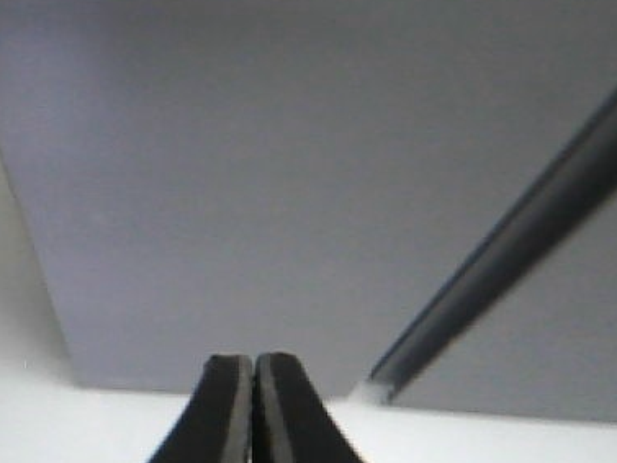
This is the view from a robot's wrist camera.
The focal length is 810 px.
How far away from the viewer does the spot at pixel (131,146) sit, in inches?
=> 21.2 inches.
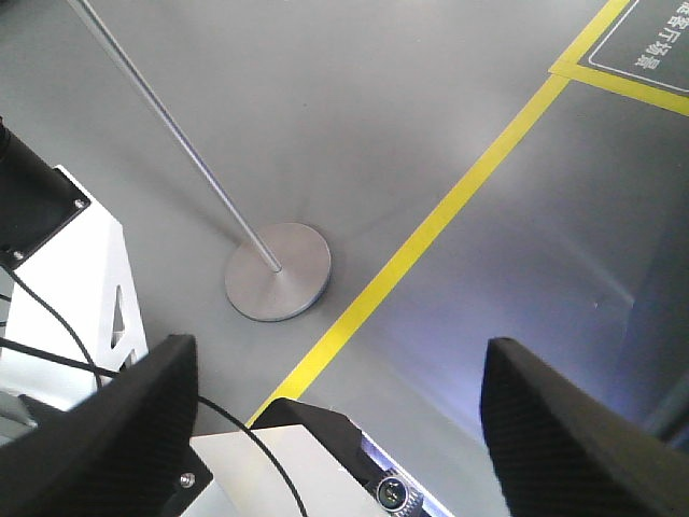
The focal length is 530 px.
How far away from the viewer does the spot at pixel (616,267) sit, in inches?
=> 43.8 inches.
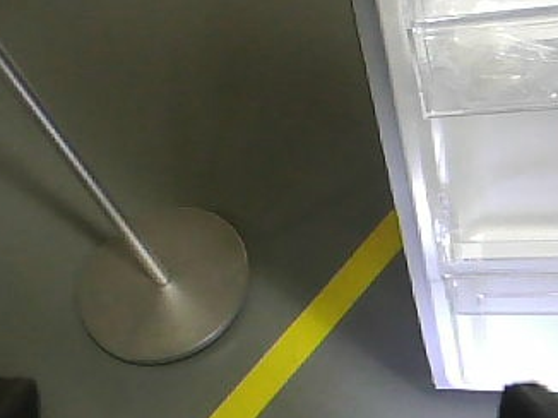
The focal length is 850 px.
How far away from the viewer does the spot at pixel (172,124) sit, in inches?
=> 63.1 inches.
